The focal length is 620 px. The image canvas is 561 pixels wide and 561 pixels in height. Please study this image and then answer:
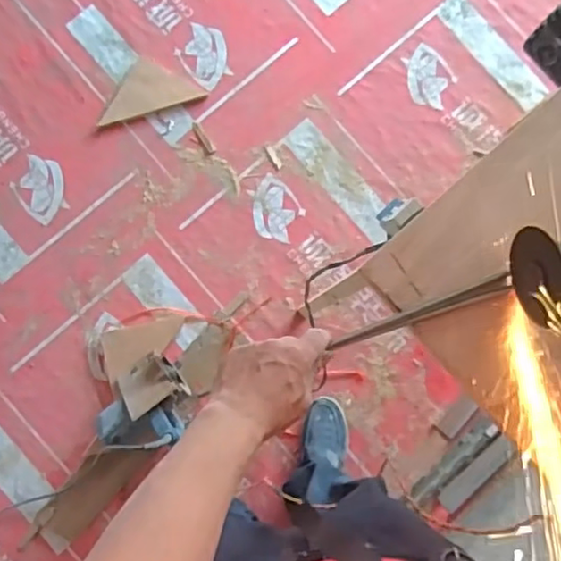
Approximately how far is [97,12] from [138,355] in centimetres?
79.2

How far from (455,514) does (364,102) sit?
98.6cm

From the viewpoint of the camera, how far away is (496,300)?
637 mm

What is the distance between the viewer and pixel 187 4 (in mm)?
1462

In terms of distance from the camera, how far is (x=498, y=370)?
62.9 cm

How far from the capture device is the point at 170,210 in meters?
1.442

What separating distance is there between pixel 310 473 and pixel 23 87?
1.060 m

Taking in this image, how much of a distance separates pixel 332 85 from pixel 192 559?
1.317m

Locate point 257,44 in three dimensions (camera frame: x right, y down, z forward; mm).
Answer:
(-55, -550, 1490)

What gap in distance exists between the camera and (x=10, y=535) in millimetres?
1336

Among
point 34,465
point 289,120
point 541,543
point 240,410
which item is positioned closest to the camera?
point 240,410

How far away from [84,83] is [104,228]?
1.099 feet

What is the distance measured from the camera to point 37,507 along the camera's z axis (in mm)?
1352

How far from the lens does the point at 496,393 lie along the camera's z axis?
24.59 inches

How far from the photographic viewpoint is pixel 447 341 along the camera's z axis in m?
0.630

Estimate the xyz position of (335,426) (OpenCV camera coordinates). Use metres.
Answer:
(0.125, 0.335, 1.417)

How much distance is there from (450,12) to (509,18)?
5.71 inches

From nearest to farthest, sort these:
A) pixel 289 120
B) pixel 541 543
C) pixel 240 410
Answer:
pixel 240 410
pixel 541 543
pixel 289 120

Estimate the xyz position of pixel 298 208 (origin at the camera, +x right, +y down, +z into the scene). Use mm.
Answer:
(42, -167, 1480)

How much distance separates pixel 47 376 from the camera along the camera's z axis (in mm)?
1376

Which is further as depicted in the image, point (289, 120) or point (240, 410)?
point (289, 120)

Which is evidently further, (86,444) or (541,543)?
(86,444)

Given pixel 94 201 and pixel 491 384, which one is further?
pixel 94 201
